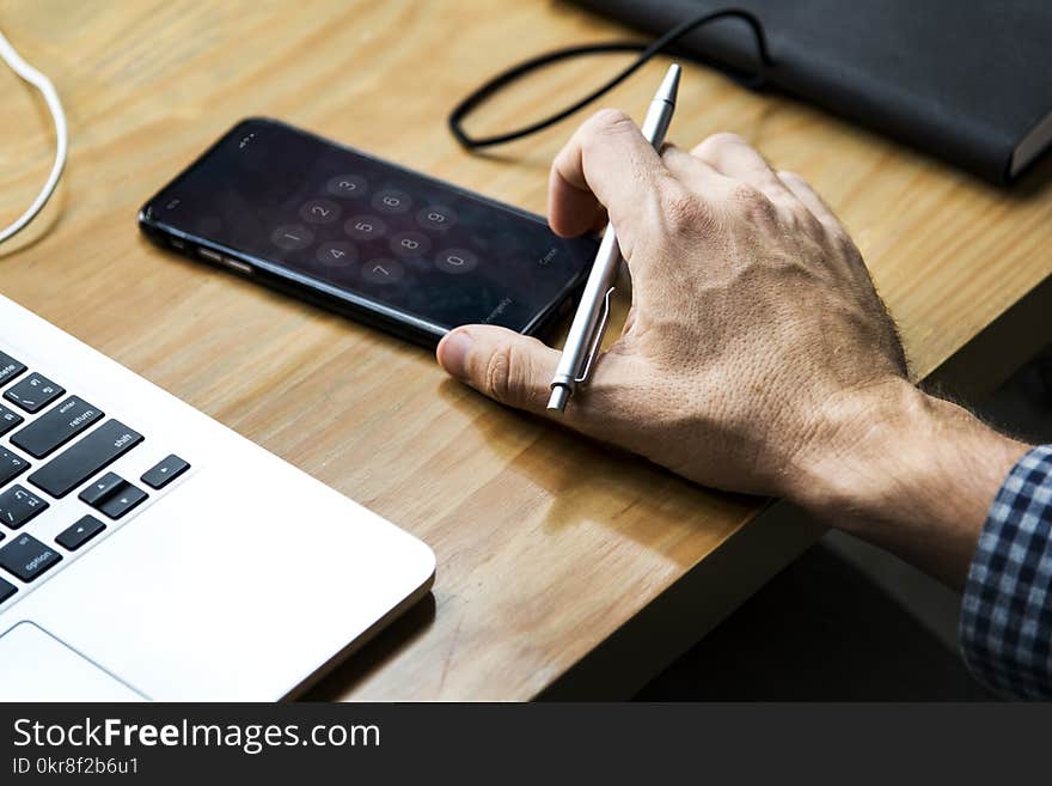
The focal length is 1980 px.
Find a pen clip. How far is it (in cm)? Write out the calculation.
Pixel: (595, 339)
Edges: (581, 383), (612, 287)
Size in the image = √((612 − 581)² + (383 − 287)²) = 101 px
True size ≈ 3.0 cm
Distance from the camera = focal length × true size ÷ size in the image = 1980 × 3.0 ÷ 101 = 58.8 cm
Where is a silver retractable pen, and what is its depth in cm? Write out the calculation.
Pixel: (605, 272)
Edges: (557, 410), (674, 64)
Size in the image = √((674 − 557)² + (410 − 64)²) = 365 px
True size ≈ 10.8 cm
Distance from the camera = focal length × true size ÷ size in the image = 1980 × 10.8 ÷ 365 = 58.6 cm
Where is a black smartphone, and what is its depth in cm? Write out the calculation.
Pixel: (365, 237)
Edges: (164, 187), (580, 287)
Size in the image = √((580 − 164)² + (287 − 187)²) = 428 px
True size ≈ 13.6 cm
Distance from the camera = focal length × true size ÷ size in the image = 1980 × 13.6 ÷ 428 = 62.9 cm
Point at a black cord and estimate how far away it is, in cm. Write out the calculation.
Pixel: (605, 87)
Edges: (450, 119), (760, 25)
Size in the image = √((760 − 450)² + (119 − 25)²) = 324 px
True size ≈ 11.5 cm
Distance from the camera = focal length × true size ÷ size in the image = 1980 × 11.5 ÷ 324 = 70.3 cm
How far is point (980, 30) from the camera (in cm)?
70.2
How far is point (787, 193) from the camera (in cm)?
63.7
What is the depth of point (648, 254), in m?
0.597
